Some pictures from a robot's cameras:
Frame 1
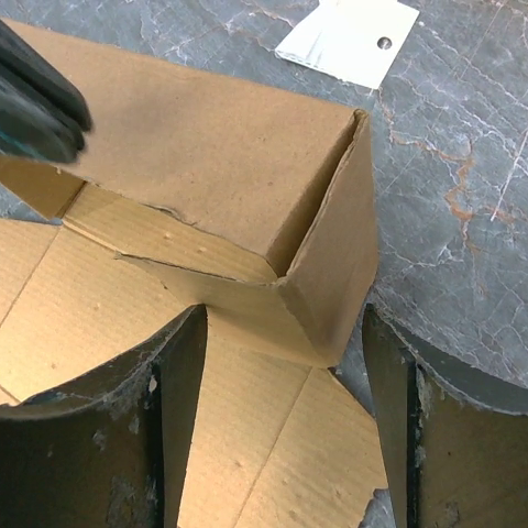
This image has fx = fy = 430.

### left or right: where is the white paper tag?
right

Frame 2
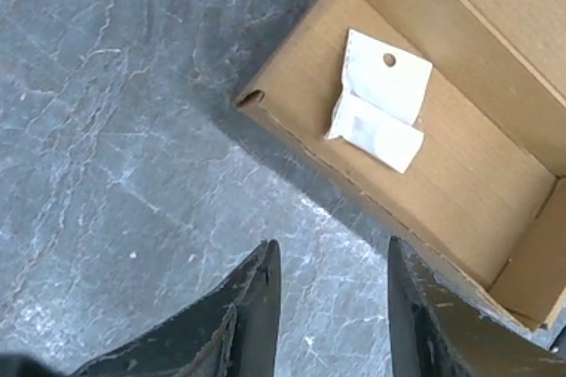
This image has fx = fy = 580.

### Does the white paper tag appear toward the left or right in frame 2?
right

